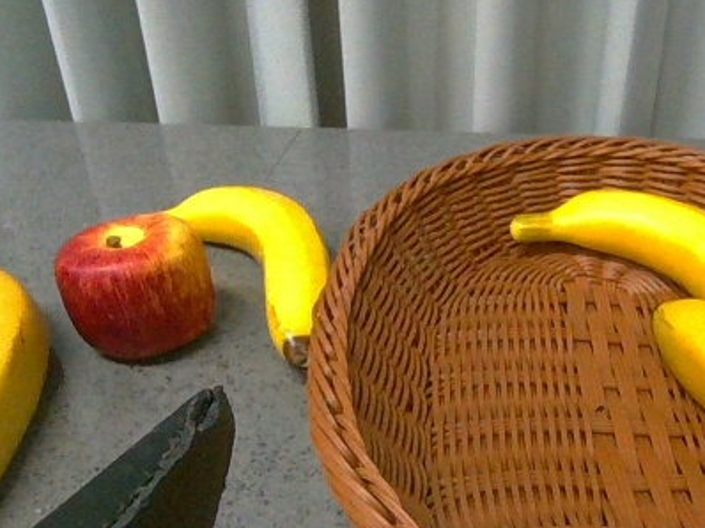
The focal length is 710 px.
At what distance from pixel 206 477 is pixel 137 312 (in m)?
0.276

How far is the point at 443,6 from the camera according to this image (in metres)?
0.610

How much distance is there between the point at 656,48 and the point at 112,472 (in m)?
0.610

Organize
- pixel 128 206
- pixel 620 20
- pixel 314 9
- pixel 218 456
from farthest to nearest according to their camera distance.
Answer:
pixel 314 9
pixel 620 20
pixel 128 206
pixel 218 456

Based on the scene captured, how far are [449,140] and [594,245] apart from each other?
245 millimetres

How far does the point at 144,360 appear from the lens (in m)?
0.369

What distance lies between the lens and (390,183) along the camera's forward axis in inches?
21.11

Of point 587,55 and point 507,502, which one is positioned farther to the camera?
point 587,55

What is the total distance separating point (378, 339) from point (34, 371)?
0.522 ft

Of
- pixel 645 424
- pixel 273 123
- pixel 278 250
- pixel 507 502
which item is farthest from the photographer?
pixel 273 123

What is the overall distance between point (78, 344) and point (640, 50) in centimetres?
48.6

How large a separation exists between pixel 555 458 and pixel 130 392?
0.657 ft

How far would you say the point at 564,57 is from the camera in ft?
2.021

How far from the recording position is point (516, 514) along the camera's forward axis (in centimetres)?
26.1

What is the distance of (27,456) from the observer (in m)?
0.320

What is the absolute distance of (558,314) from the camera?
1.183 ft

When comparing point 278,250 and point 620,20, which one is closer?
point 278,250

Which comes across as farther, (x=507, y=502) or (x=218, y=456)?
(x=507, y=502)

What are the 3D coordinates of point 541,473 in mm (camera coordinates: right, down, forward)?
(75, 84, 276)

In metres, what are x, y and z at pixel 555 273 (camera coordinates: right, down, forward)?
(0.115, 0.006, 0.390)

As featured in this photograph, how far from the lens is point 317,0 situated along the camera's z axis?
60.3cm

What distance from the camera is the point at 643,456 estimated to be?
0.278 metres

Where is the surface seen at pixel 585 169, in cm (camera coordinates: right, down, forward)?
(14.0, -5.7, 40.9)
